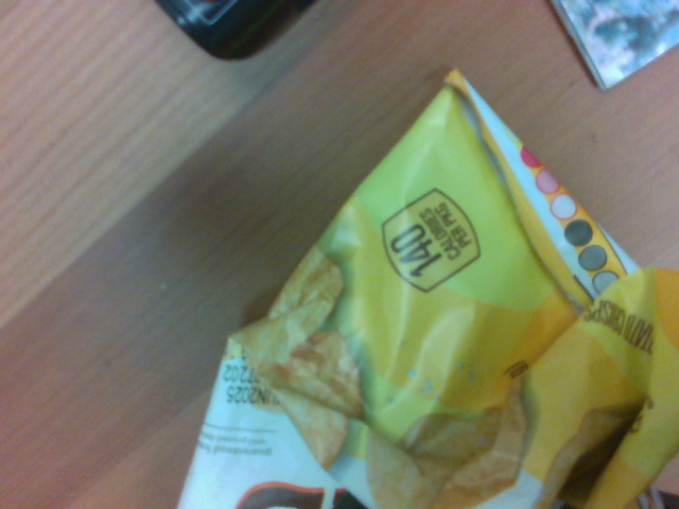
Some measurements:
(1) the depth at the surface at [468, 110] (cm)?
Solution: Depth: 15.0cm.
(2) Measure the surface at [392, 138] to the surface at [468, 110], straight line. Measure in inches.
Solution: Best guess: 0.9in.
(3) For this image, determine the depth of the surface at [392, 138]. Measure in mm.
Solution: The surface at [392, 138] sits about 165mm away.
